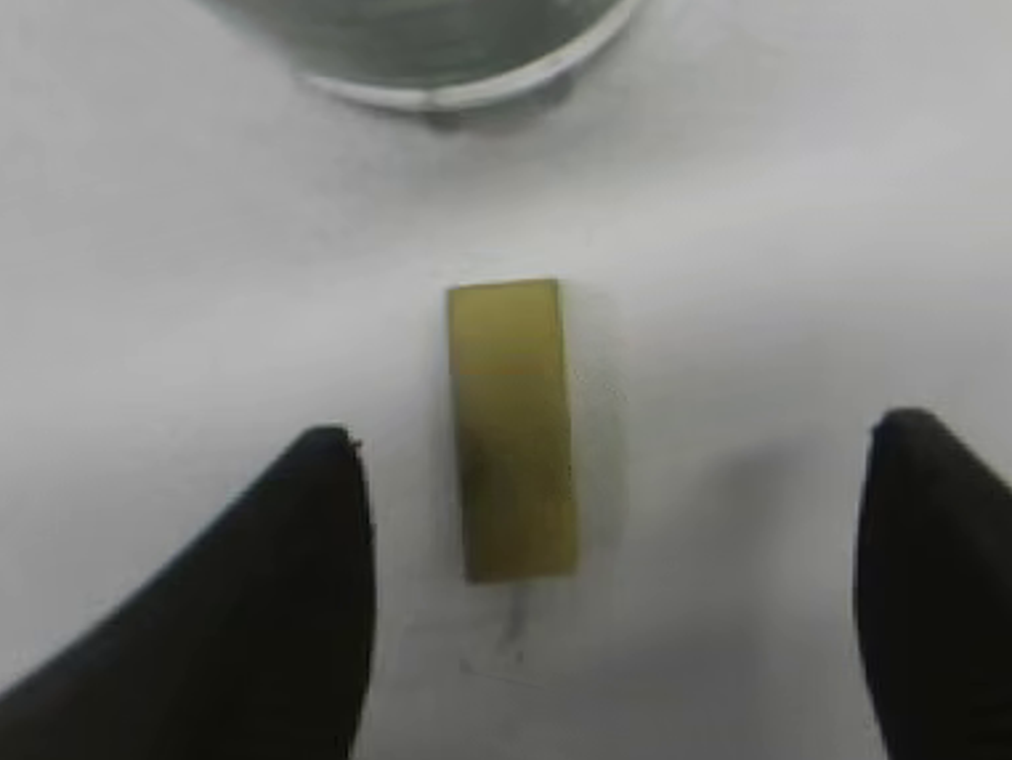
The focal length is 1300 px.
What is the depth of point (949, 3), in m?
0.15
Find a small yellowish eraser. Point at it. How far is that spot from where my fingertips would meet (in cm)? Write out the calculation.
Where the fingertips would meet: pixel (622, 514), depth ≈ 12.1 cm
Small yellowish eraser: pixel (503, 328), depth ≈ 13.3 cm
Ahead = object depth - fingertip depth = 13.3 - 12.1 = 1.2 cm
Right of the fingertips ≈ -1.2 cm
Down from the fingertips ≈ -1.7 cm
Straight-line distance = √(ahead² + right² + down²) = √(1.2² + (-1.2)² + (-1.7)²) = 2.4 cm
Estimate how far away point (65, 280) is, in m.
0.15
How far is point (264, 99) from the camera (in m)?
0.15
